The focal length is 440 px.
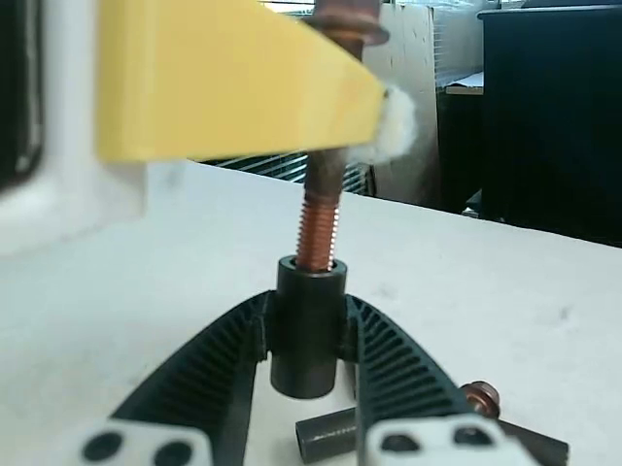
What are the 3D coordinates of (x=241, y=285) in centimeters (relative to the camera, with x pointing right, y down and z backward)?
(-6.1, 4.1, -34.3)

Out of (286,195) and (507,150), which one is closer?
(286,195)

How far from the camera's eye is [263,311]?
0.386 ft

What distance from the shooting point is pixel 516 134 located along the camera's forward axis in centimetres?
69.7

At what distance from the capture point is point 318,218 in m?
0.114

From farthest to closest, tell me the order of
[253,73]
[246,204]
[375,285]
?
[246,204], [375,285], [253,73]

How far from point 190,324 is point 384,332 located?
0.216 m

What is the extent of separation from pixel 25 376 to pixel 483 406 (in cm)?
25.1

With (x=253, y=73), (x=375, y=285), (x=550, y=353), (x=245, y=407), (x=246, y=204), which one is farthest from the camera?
(x=246, y=204)

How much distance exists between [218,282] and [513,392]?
22.0 cm

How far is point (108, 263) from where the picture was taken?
0.383 meters

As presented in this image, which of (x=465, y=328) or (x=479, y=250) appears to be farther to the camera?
(x=479, y=250)

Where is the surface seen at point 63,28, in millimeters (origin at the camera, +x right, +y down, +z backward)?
(-28, -22, -47)

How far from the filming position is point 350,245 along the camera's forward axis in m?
0.409

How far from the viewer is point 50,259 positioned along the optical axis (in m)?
0.394

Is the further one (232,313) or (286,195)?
(286,195)

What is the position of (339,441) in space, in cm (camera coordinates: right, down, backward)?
(0.9, 9.2, -19.4)

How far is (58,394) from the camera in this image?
0.780ft

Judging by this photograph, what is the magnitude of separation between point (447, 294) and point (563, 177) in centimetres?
47.6

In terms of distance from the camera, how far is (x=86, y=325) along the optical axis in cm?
29.7

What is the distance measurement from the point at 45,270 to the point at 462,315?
34.1 centimetres

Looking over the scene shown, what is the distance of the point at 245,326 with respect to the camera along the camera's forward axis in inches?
4.32

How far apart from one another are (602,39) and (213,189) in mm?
559
